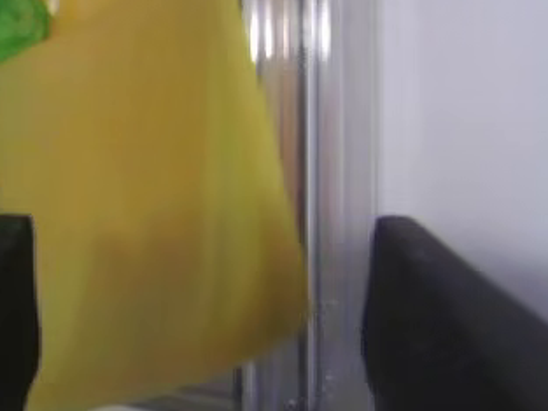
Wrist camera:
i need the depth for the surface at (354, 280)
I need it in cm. Approximately 19.2 cm.
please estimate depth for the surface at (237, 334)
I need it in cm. Approximately 13.0 cm.
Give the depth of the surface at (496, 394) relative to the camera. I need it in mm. Approximately 78 mm.
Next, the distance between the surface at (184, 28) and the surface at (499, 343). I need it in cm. Approximately 8.4 cm.
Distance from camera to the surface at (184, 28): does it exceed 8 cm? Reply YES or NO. YES.
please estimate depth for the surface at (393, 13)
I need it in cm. Approximately 19.3 cm.
